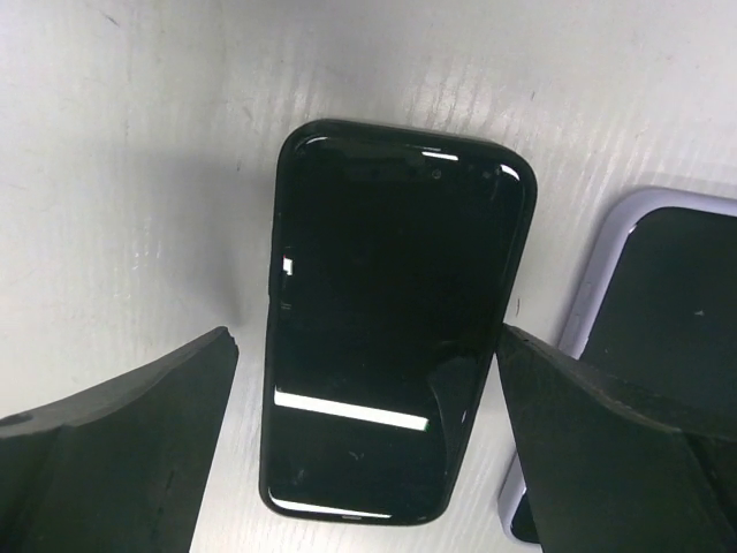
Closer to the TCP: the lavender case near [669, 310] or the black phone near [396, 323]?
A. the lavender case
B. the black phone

B

